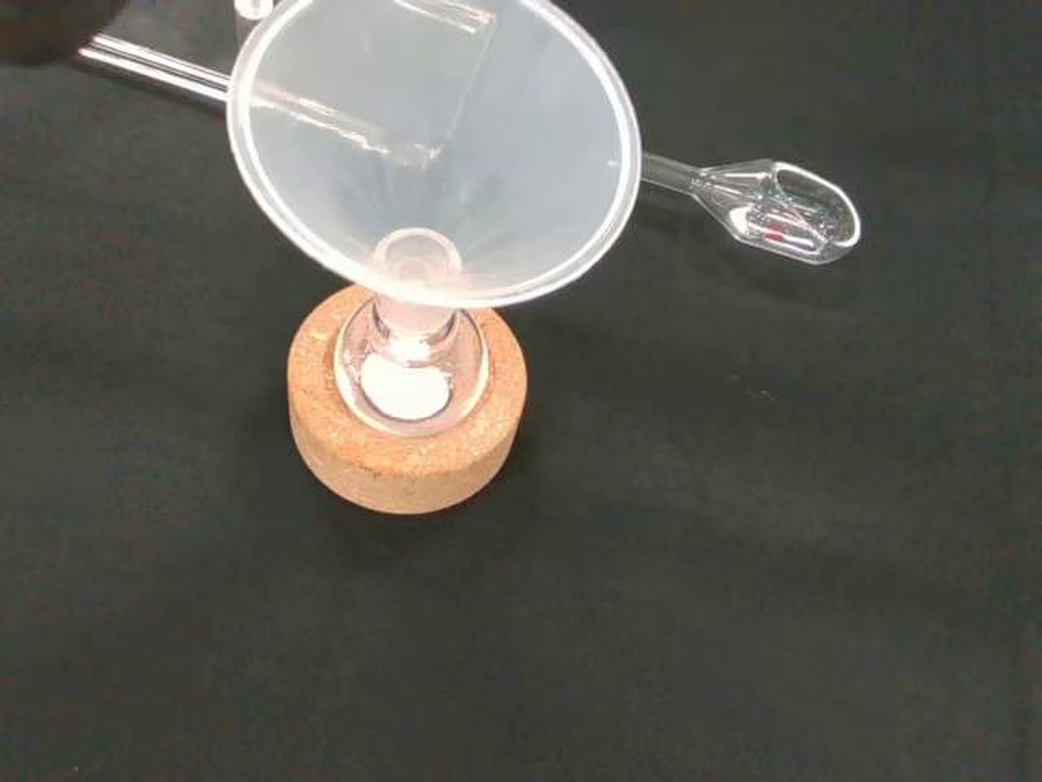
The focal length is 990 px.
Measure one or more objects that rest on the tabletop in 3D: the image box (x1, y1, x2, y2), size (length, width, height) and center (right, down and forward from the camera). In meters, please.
1. glass spatula spoon: [643, 153, 861, 266], [0.093, 0.029, 0.023], [0.097, -0.080, 0.422] m

